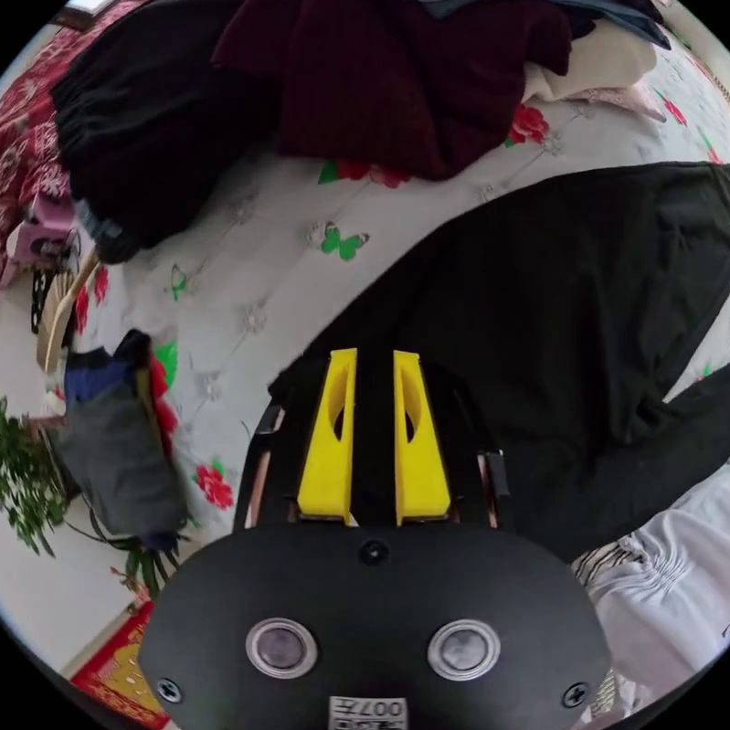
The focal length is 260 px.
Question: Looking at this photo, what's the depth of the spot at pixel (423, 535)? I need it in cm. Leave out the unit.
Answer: 4.9

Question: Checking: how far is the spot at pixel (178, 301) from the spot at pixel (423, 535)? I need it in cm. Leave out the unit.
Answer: 35.7

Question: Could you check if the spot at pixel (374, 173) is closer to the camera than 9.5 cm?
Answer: No.

